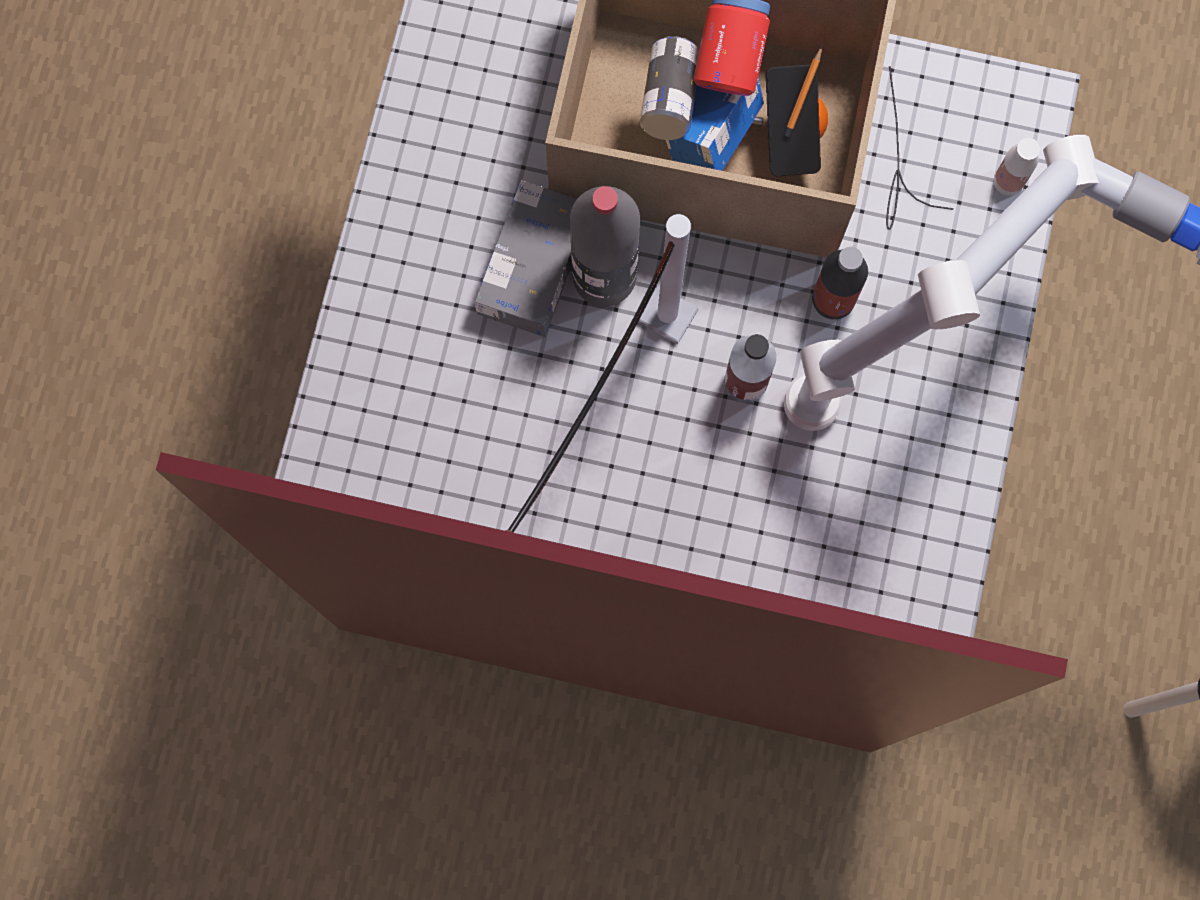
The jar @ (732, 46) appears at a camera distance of 2.40m.
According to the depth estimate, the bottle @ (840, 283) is 2.45m from the camera.
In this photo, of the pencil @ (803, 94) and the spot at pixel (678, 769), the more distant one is the spot at pixel (678, 769).
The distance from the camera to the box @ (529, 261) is 2.53m.
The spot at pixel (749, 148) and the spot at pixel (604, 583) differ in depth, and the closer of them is the spot at pixel (604, 583).
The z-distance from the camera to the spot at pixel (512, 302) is 2.52m.
